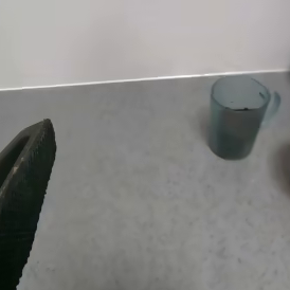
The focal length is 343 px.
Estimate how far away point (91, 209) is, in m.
0.49
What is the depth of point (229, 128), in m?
0.50
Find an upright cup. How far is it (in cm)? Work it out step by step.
Location: (237, 118)
Edges: (213, 151), (254, 78)
Size in pixels = √((254 - 213)² + (151 - 78)²) = 84 px
Real size ≈ 12.7 cm
Distance from the camera = focal length × real size / size in pixels = 343 × 12.7 / 84 = 51.9 cm
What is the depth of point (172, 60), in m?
0.68
